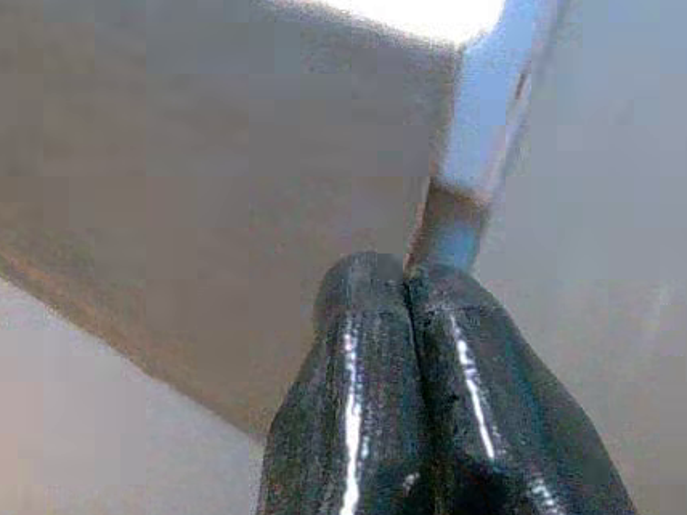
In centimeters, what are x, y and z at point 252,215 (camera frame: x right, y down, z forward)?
(-3.1, -1.4, 22.2)

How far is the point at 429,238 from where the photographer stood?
0.629 ft

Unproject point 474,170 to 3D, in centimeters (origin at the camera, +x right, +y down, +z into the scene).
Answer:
(3.6, -2.4, 17.6)

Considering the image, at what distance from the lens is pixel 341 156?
0.19 meters

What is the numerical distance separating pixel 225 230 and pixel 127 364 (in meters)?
0.13

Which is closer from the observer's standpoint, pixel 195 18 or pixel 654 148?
pixel 654 148

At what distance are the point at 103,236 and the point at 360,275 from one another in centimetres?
21.5

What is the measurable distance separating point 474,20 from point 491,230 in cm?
5.6

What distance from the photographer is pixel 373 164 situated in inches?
7.44

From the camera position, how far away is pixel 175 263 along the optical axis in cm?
25.6

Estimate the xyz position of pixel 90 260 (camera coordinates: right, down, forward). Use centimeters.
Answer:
(-11.2, 0.1, 28.8)

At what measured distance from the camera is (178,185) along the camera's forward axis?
0.23 meters

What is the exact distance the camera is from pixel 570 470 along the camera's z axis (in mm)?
60

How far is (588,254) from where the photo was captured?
16.9 cm

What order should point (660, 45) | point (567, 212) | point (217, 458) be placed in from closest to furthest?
1. point (660, 45)
2. point (567, 212)
3. point (217, 458)

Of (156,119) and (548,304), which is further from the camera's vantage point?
(156,119)

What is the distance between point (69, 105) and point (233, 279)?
0.304ft

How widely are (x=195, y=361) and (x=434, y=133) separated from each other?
0.529 ft

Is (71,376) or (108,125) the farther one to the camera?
(71,376)

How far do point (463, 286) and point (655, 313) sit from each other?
0.11 metres

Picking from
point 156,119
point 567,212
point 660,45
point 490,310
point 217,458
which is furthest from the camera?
point 217,458

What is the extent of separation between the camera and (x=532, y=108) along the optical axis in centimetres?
16.1

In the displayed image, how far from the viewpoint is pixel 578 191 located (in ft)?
0.54
